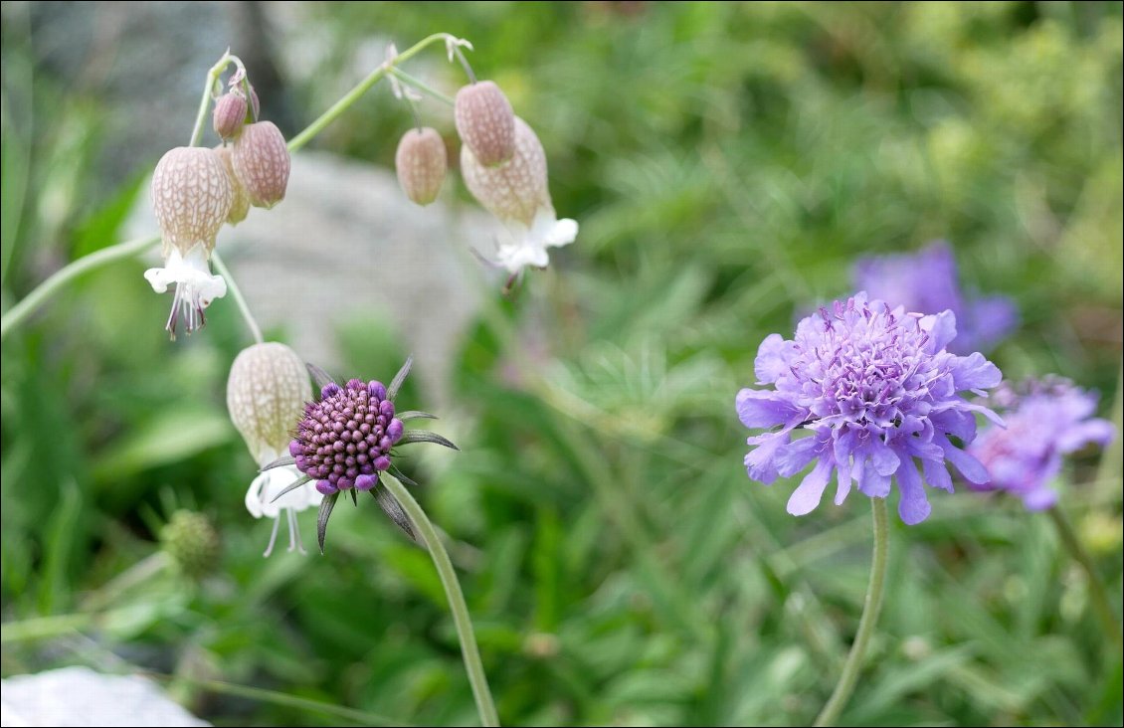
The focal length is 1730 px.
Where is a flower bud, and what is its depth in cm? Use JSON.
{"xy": [267, 397], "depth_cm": 22.9}
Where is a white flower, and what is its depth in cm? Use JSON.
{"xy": [519, 202], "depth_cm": 24.1}
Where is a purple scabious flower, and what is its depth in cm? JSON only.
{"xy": [866, 406], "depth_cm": 20.2}
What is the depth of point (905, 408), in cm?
20.2
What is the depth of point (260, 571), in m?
0.31
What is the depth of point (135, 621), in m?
0.29
